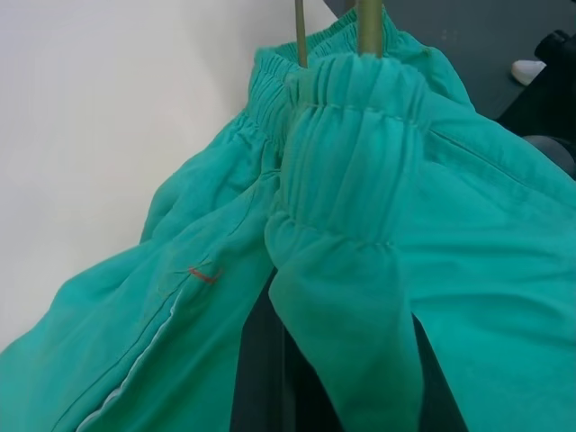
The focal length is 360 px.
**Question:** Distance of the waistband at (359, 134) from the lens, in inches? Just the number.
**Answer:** 2.2

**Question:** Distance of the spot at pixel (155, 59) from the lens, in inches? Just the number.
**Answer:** 10.6

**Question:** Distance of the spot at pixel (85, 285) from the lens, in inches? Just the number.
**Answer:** 5.0

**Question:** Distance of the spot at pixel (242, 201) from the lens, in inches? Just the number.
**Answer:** 4.4

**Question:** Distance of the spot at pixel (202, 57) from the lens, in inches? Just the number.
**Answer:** 10.6

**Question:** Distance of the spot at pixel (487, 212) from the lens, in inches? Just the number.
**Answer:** 4.2

